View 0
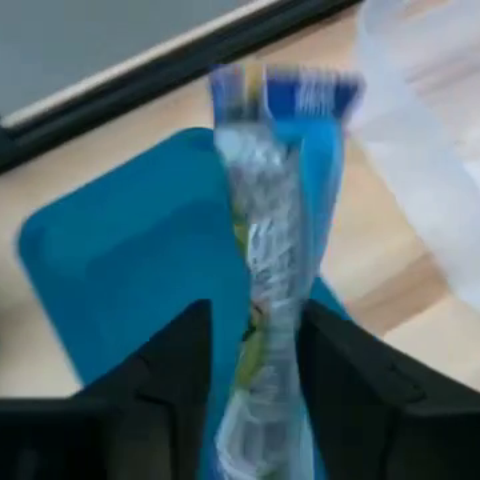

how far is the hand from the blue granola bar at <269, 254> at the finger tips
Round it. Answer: 1 in
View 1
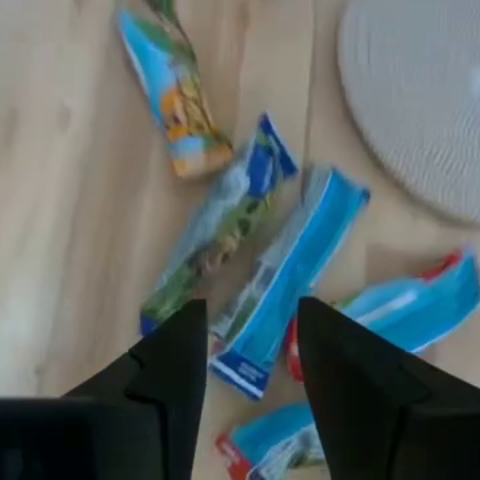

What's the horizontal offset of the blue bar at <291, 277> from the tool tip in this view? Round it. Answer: 1 in to the right
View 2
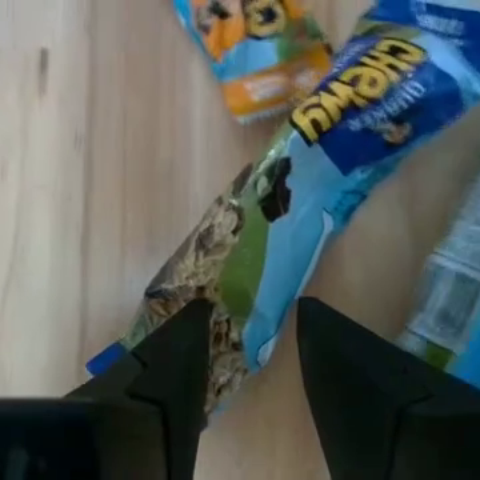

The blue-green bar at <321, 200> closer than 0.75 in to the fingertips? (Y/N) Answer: N
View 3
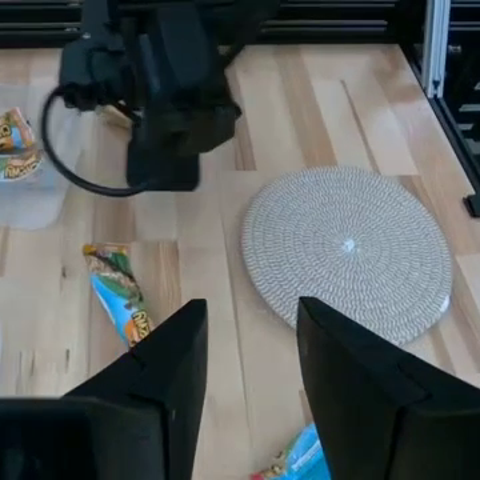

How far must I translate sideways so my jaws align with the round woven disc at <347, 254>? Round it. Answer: 4 in to the right
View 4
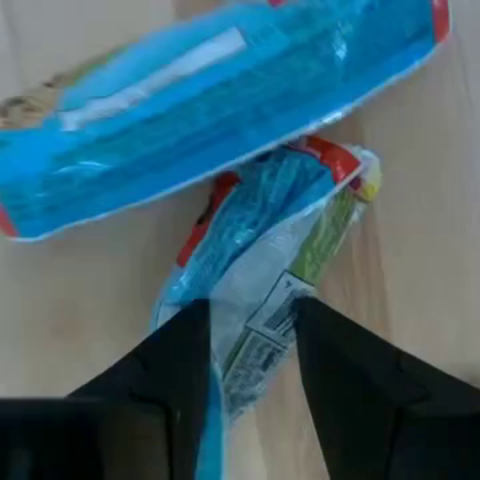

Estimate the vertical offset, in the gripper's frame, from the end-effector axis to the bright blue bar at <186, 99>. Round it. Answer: 2 in up
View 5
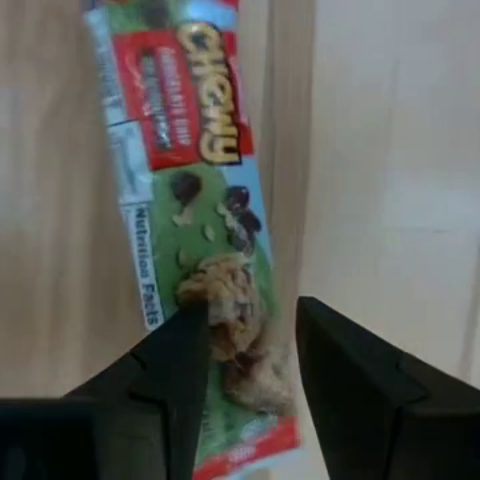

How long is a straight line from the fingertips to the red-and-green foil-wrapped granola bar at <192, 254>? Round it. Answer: 1 in
